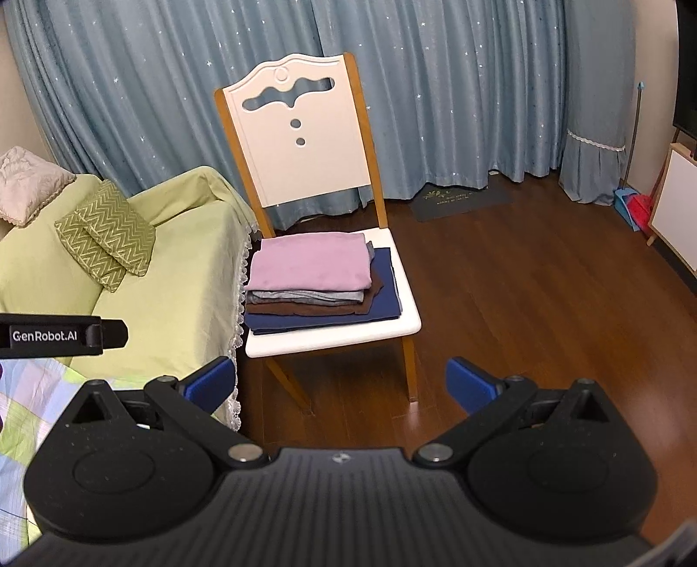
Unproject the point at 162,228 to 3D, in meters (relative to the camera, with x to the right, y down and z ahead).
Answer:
(-0.817, -0.233, 1.334)

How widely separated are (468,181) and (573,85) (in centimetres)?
85.5

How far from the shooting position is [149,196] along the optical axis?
133.1 cm

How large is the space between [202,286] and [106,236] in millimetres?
453

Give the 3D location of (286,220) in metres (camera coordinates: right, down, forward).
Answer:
(-0.289, -0.321, 1.739)

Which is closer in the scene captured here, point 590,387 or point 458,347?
point 590,387

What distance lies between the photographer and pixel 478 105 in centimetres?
137.1

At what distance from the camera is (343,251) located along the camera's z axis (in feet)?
2.377

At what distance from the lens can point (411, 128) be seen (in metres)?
1.508

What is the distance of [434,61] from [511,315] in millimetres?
1201

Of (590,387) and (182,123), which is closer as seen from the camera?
(590,387)

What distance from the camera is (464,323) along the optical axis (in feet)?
3.758

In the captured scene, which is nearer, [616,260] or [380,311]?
[380,311]

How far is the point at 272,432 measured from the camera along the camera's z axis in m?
0.991

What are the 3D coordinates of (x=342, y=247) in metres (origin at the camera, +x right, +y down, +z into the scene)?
(0.005, -0.071, 0.734)

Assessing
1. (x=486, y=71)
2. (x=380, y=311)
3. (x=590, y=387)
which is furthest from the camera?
(x=486, y=71)

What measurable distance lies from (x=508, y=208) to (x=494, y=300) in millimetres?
658

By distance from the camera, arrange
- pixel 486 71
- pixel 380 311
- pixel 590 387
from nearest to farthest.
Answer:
1. pixel 590 387
2. pixel 380 311
3. pixel 486 71

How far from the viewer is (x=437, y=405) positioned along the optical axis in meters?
0.943

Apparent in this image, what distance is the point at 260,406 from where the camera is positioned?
1.079 m

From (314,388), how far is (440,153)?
4.350ft

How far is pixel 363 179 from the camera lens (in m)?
0.877

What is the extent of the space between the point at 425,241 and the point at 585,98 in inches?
46.24
